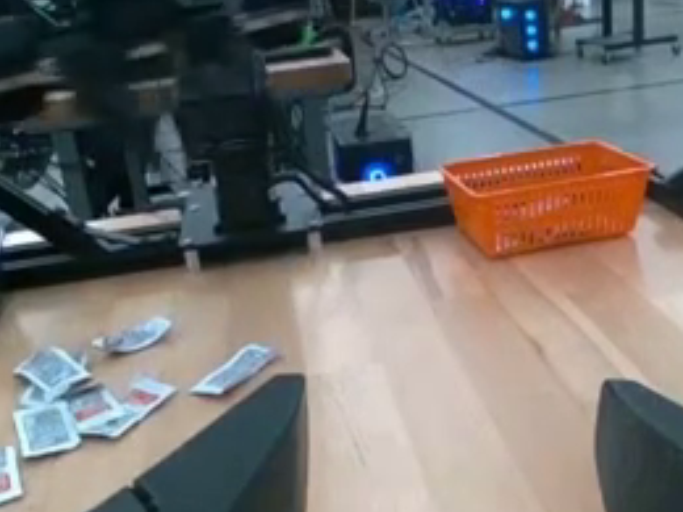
| pixel (663,48) depth value (m) | 4.486 |
| farthest of pixel (463,6) and pixel (463,395) | pixel (463,6) |
| depth gap pixel (295,274) vs pixel (434,345) (m) | 0.151 |
| pixel (374,101) or pixel (508,350) farther away | pixel (374,101) |
| direct distance pixel (463,395)–pixel (434,345) (m) | 0.068 |
